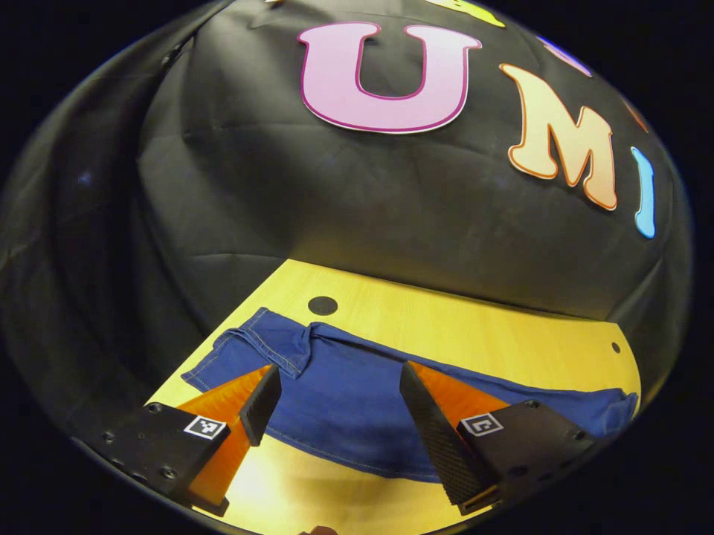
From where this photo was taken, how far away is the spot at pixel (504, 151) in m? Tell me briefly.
That's 0.276 m.

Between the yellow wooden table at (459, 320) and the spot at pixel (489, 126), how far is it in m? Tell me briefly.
Somewhere around 0.396 m.

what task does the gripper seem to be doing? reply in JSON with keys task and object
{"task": "handling or folding cloth", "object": "blue fabric item"}

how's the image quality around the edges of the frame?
It's a fisheye view, with the corners going dark to black.

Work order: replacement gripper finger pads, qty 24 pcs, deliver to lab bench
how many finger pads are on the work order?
24 pcs

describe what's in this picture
A fisheye view of gripper fingers over folded blue fabric on a yellowish wooden table, with a black sheet behind it carrying colorful letters.

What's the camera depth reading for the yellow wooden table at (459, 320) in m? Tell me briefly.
0.426 m or so.

